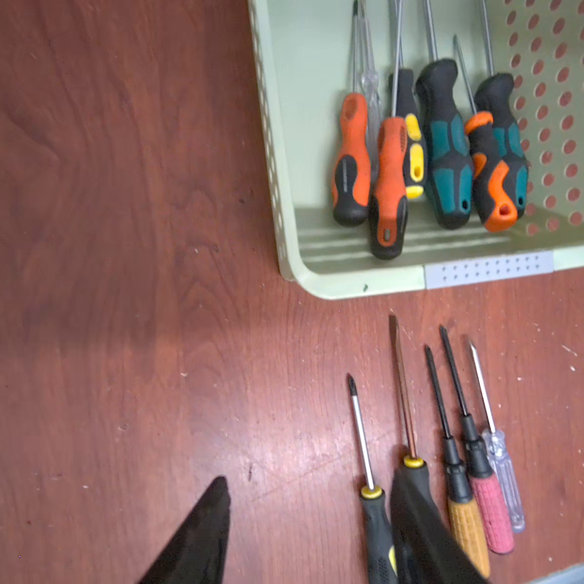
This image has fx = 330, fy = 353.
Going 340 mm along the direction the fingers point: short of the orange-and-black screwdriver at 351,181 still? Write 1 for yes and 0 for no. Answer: 0
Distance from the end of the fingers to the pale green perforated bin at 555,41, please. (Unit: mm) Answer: 300
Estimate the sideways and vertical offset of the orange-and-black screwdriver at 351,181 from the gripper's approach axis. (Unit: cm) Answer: 2.4 to the right, then 5.4 up
